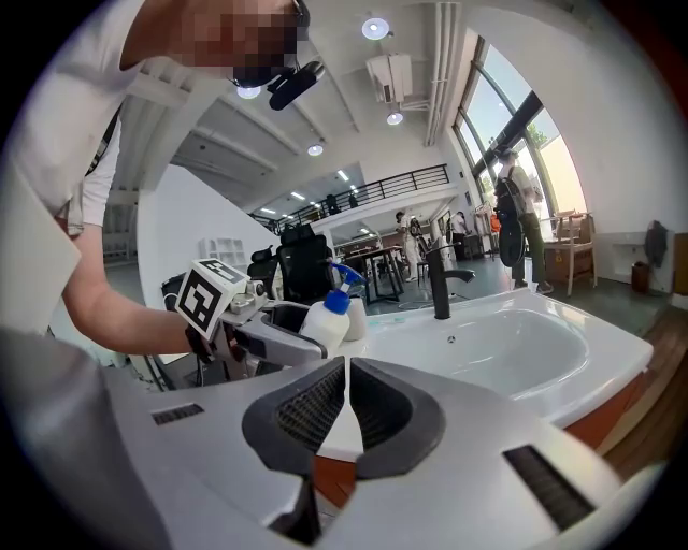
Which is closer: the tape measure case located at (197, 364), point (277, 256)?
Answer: The camera can't see the tape measure case from here.
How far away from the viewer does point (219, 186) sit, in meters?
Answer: 6.40 m.
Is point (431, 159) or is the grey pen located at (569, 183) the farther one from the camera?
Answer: I can't spot any grey pen.
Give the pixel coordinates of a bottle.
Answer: (329, 312)
